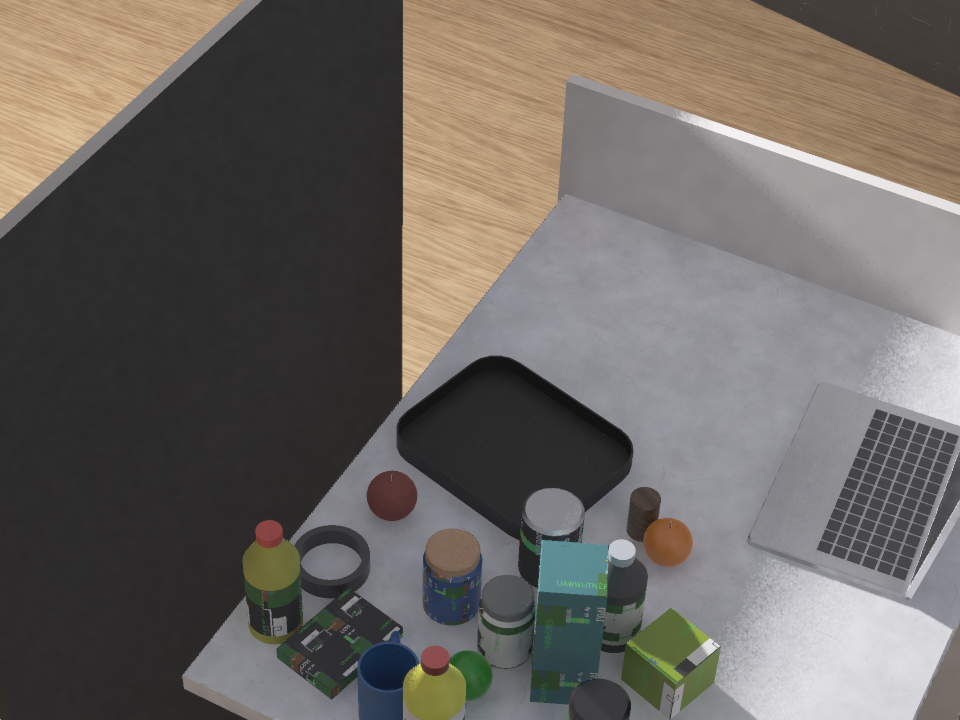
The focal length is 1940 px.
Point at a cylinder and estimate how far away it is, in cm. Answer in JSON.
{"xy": [642, 511], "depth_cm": 234.2}
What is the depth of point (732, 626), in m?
2.294
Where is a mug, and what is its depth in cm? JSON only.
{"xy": [383, 679], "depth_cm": 219.9}
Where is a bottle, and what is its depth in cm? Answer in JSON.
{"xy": [434, 688], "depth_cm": 204.4}
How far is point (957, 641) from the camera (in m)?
3.049
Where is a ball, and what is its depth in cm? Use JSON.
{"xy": [473, 672], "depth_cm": 217.1}
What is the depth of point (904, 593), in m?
2.322
